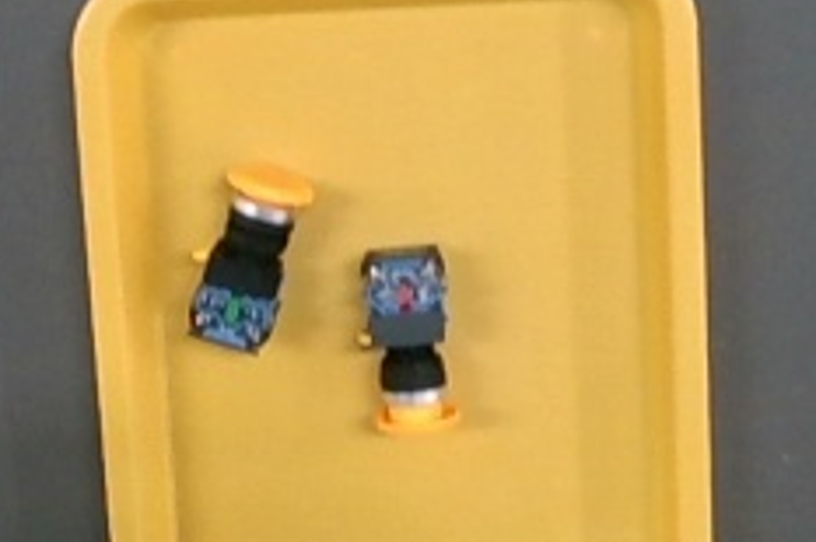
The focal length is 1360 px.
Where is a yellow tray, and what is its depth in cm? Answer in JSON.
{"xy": [488, 103], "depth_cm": 60.2}
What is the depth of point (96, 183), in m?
0.585
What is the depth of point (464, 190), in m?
0.607
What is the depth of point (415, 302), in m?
0.579
